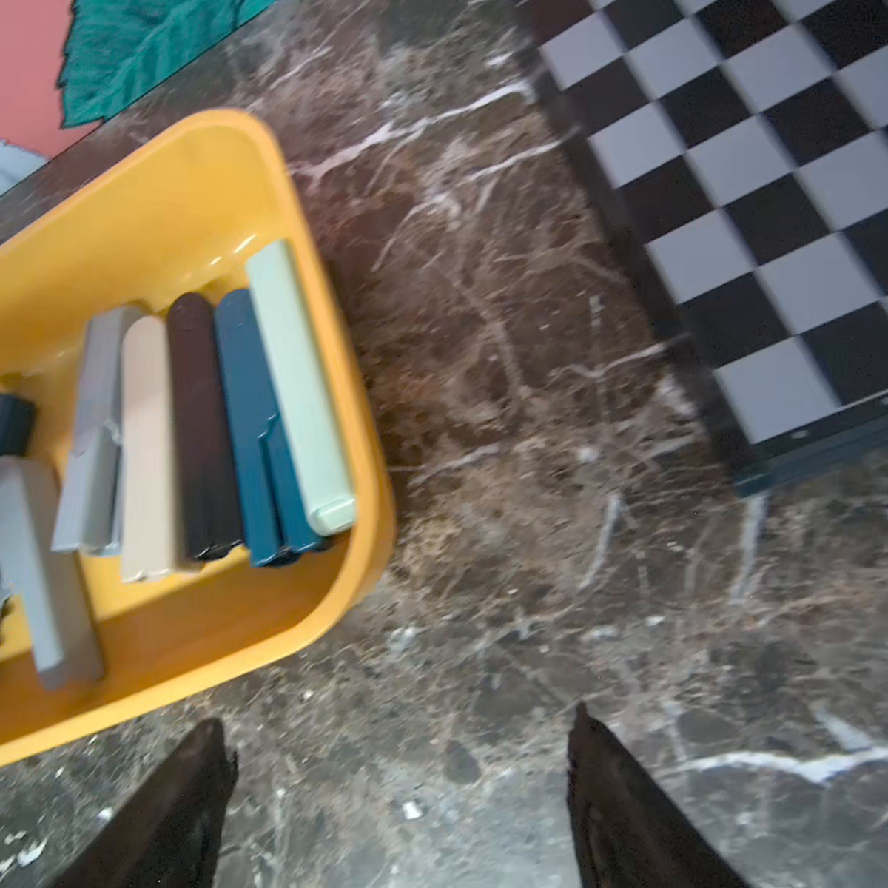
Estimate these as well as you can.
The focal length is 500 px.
[request] How far is it, along the gripper's heading, from the fingertips to the shallow yellow plastic storage box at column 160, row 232 (centimeters)? Format: JSON
[reply] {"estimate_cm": 25.3}
[request] How far is it, along the gripper's heading, from the fingertips to the chequered board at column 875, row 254 (centimeters)? Format: JSON
[reply] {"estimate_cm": 12.4}
[request] Does reaching the shallow yellow plastic storage box mean moving the hand left or right? Format: JSON
[reply] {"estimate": "left"}
[request] Relative to my fingertips, how far to the side is the chequered board (centimeters)? Format: JSON Use signs: + is right.
[reply] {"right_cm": 16.8}
[request] As seen by the hand camera, should the hand move up or down to line up on the chequered board? Format: JSON
[reply] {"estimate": "up"}
